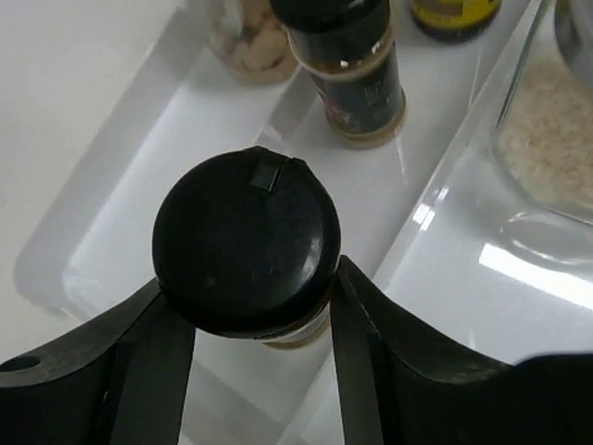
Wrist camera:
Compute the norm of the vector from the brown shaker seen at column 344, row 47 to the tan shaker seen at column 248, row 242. Roughly 9.3 centimeters.
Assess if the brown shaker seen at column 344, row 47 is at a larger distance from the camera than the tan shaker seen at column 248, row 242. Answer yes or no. Yes.
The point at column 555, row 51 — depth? Roughly 15.0 centimeters.
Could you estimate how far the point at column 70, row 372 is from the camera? Roughly 6.8 centimeters.
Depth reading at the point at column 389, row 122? Roughly 23.2 centimeters.
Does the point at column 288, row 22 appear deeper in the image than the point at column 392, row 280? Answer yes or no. No.
